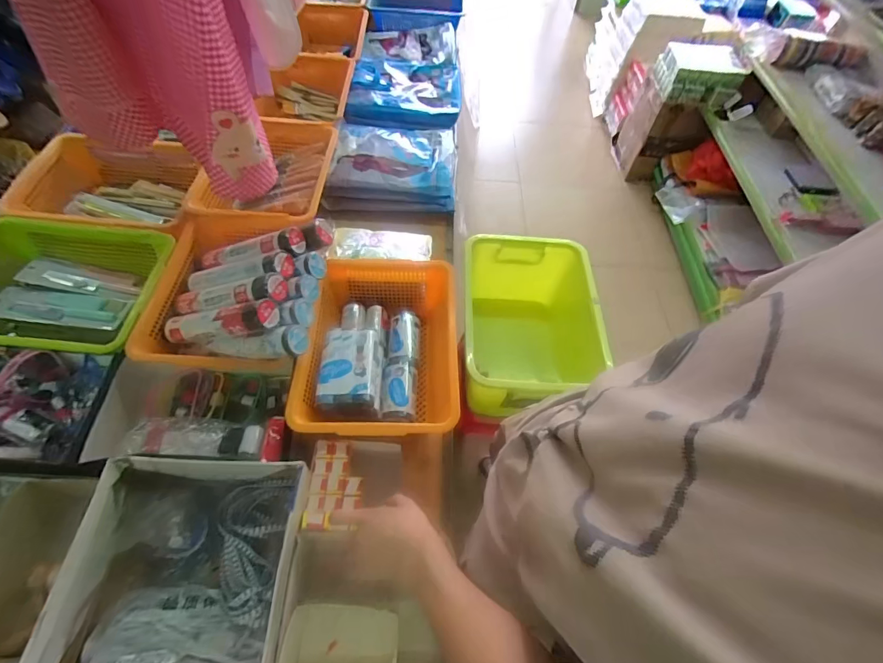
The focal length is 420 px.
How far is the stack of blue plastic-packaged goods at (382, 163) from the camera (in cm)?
112.4
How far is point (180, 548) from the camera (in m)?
0.530
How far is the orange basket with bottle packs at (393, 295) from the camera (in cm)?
81.5
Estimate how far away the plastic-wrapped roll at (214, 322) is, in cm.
73.6
